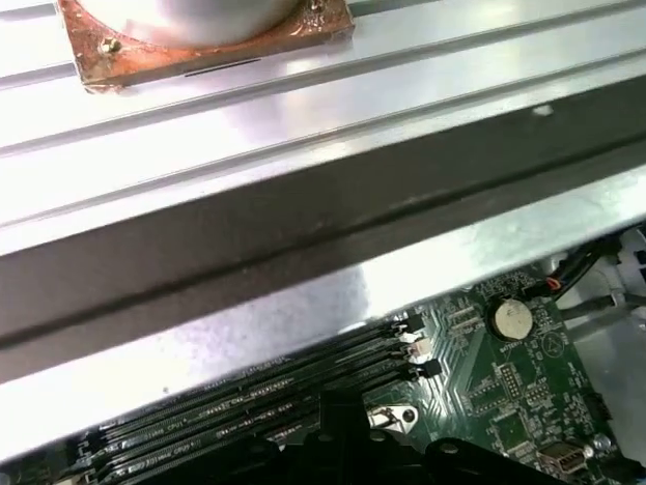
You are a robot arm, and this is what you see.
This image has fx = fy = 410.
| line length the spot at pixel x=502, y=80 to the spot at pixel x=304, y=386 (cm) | 22.2 |
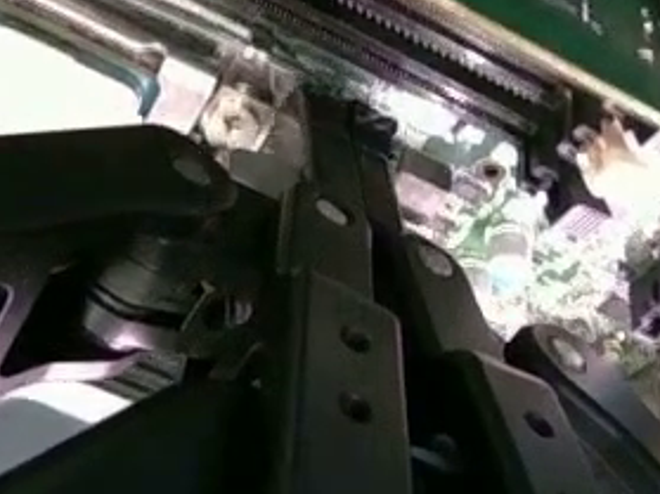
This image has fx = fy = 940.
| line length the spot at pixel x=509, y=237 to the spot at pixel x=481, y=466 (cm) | 9.0 |
